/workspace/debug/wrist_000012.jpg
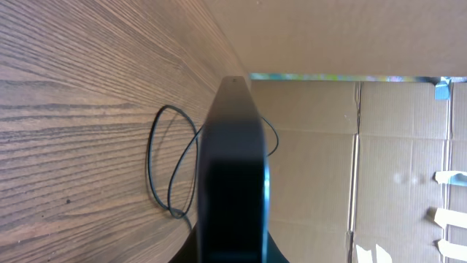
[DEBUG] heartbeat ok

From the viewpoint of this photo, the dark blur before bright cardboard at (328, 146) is 97.2 centimeters away.
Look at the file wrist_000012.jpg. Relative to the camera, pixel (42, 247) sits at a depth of 20.4 centimeters.
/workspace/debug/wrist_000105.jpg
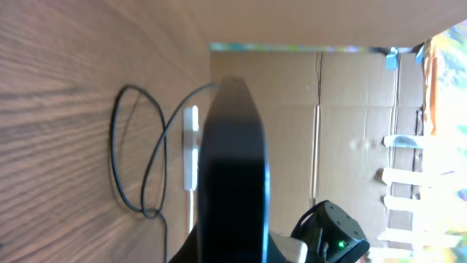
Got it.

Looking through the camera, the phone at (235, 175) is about 4.9 centimeters away.
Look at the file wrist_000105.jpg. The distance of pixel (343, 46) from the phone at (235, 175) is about 102.9 centimeters.
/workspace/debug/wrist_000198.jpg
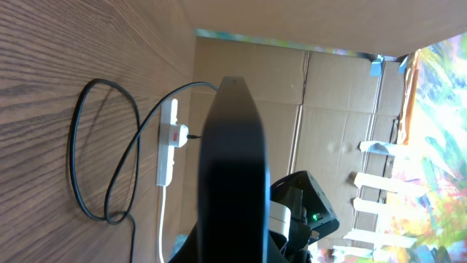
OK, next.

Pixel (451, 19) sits 56.7 centimeters from the camera.
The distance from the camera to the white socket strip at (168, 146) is 54.8 centimeters.
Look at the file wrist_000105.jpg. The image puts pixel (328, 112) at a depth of 97.2 centimeters.
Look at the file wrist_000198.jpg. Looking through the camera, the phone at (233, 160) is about 5.0 centimeters away.
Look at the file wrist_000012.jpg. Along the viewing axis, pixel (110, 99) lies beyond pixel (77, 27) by 4.6 centimeters.
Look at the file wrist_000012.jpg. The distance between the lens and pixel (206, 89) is 54.9 centimeters.
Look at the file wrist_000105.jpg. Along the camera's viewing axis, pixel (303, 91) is 97.0 centimeters out.
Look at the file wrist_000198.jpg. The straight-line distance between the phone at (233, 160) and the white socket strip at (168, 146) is 52.1 centimeters.
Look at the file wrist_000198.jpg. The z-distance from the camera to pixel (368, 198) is 102.9 centimeters.
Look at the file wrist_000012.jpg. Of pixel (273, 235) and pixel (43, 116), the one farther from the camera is pixel (273, 235).
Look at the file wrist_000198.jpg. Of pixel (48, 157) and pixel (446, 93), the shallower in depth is pixel (48, 157).
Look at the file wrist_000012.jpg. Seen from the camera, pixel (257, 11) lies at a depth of 53.9 centimeters.
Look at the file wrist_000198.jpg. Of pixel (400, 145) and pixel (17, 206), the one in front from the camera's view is pixel (17, 206).
